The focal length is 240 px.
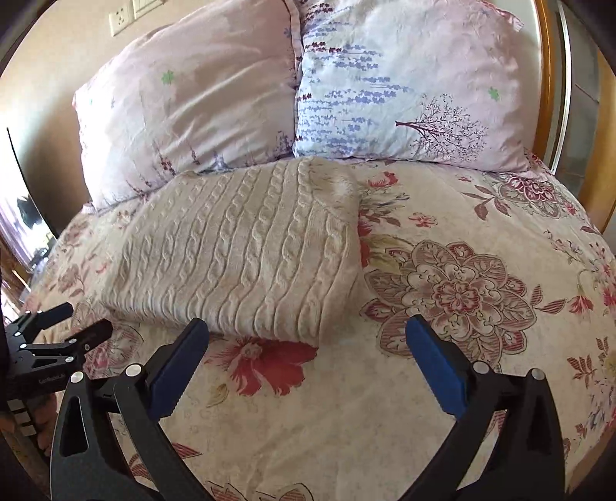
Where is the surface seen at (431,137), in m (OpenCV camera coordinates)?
(0.170, -0.155, 0.267)

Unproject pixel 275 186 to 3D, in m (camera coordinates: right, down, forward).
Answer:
(-0.031, -0.061, 0.221)

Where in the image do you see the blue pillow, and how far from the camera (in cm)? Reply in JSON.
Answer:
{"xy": [416, 77], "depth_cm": 23.3}

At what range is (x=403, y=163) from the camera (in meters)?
0.319

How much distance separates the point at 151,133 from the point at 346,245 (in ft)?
1.187

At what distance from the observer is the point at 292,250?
0.161 m

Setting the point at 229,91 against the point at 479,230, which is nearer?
the point at 479,230

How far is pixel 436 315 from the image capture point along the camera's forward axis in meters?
0.149

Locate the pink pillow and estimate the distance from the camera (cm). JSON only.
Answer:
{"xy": [192, 103], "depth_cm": 27.7}

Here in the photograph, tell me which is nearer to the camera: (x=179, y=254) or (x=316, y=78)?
(x=179, y=254)

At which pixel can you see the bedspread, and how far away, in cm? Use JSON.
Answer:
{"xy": [457, 292], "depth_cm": 15.9}

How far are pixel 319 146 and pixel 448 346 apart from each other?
1.023ft

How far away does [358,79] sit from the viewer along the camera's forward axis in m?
0.259

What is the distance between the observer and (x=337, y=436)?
0.331 feet

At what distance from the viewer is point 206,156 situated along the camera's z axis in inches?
13.49

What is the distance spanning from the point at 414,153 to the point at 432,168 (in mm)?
38

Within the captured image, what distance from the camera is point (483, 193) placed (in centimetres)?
24.8

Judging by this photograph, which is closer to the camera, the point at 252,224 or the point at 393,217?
the point at 252,224

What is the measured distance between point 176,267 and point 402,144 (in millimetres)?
311

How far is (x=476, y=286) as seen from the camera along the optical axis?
159 millimetres
